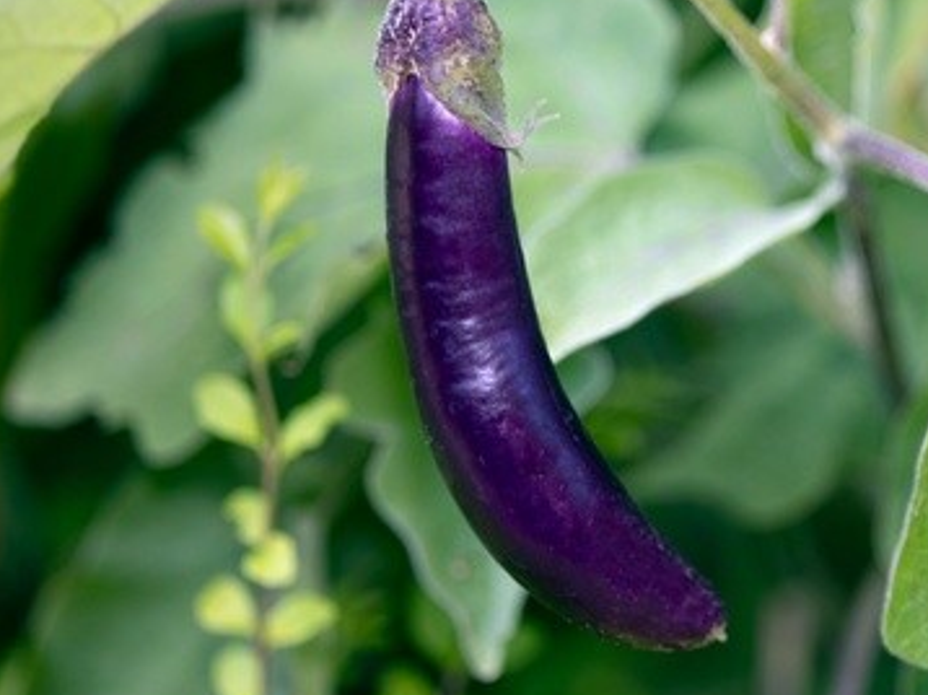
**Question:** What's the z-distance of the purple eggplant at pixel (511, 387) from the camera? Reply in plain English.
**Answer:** The camera's distance to the purple eggplant at pixel (511, 387) comes out to 54.0 cm.

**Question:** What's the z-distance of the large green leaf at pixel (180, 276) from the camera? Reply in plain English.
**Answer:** The camera's distance to the large green leaf at pixel (180, 276) comes out to 76.4 cm.

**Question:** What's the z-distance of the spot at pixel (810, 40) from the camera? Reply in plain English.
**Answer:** The camera's distance to the spot at pixel (810, 40) comes out to 68.0 cm.

